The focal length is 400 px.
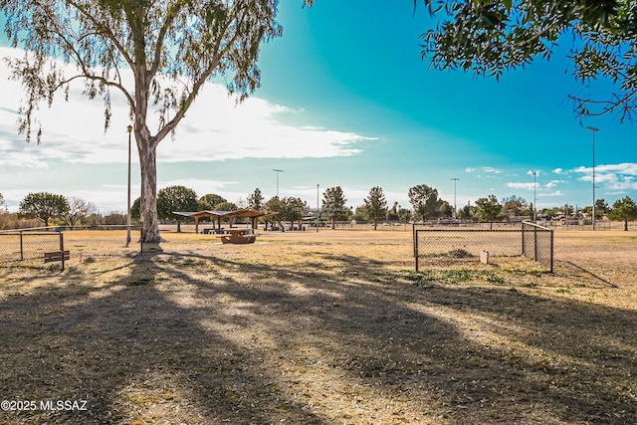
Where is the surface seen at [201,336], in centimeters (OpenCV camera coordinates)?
(-169, 180, 579)

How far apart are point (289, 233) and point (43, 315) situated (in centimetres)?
4404

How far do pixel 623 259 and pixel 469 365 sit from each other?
1605cm

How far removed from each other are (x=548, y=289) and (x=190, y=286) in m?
9.02

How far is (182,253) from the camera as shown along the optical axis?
63.1 feet

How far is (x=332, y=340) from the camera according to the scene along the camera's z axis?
563 centimetres

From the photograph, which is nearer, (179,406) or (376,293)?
(179,406)

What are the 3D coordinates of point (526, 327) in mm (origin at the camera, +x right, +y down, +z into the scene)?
(3246, 1806, 6258)

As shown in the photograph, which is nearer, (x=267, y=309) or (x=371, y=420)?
(x=371, y=420)

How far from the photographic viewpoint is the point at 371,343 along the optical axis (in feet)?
17.9

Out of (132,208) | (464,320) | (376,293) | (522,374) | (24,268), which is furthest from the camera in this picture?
(132,208)

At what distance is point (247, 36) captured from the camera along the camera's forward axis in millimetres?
22500

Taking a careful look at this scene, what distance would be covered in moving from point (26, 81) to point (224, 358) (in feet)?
78.8

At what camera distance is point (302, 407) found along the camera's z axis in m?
3.57

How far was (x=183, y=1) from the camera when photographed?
2044cm

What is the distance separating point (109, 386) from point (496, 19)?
5.12 metres

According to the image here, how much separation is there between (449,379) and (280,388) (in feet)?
5.78

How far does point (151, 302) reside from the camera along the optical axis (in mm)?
8359

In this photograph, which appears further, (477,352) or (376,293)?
(376,293)

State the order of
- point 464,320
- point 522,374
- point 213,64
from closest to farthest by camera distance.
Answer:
point 522,374 → point 464,320 → point 213,64

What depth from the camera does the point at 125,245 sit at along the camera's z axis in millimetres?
24344

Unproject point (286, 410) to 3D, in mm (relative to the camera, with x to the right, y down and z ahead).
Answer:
(-283, 1735, 3504)

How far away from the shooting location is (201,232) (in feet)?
172
